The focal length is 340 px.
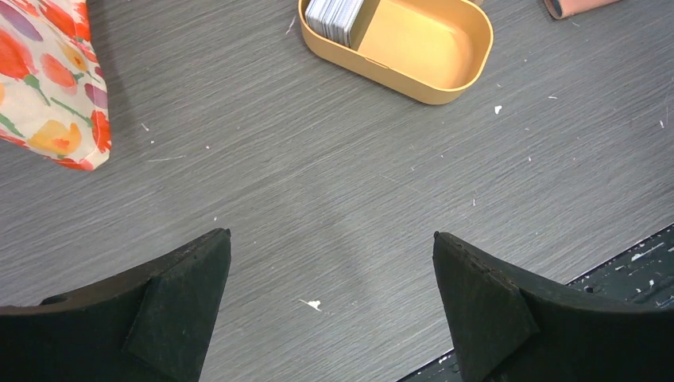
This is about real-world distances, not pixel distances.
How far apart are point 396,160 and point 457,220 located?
87mm

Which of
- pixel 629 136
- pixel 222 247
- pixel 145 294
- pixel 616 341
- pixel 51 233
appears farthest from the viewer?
pixel 629 136

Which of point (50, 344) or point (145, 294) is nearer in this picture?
point (50, 344)

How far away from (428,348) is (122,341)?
313mm

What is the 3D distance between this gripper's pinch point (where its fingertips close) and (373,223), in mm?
199

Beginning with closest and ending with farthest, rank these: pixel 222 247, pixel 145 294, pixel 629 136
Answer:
1. pixel 145 294
2. pixel 222 247
3. pixel 629 136

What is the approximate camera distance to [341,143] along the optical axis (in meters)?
0.35

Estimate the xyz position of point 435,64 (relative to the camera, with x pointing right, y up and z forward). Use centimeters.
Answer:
(10.6, 13.8, 36.8)

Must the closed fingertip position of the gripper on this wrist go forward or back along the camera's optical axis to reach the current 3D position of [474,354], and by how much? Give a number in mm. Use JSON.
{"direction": "back", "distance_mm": 45}

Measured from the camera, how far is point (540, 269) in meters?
0.34

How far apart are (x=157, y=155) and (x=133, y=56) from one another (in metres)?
0.11

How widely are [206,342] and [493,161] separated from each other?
33.0cm

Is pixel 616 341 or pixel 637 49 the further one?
pixel 637 49

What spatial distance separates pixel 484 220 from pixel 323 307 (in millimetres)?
185

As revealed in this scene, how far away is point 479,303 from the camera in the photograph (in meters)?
0.10

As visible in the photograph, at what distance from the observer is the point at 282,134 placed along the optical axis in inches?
13.89

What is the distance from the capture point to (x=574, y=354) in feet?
0.20

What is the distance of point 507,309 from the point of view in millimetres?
84

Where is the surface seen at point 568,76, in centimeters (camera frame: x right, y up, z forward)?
(25.7, 12.9, 37.6)

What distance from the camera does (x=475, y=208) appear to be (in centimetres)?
35.1

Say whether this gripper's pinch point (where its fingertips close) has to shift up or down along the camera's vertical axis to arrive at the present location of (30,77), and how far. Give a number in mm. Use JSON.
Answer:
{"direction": "up", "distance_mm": 89}

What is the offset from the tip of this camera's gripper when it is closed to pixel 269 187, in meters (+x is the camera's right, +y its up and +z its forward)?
(-0.065, 0.024, 0.195)

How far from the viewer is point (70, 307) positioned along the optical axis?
6.1 centimetres

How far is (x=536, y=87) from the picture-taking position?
373 millimetres

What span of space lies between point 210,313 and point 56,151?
197 mm

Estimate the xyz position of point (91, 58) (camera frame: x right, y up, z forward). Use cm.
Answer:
(-20.9, 11.5, 28.9)

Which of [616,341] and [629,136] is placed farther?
[629,136]
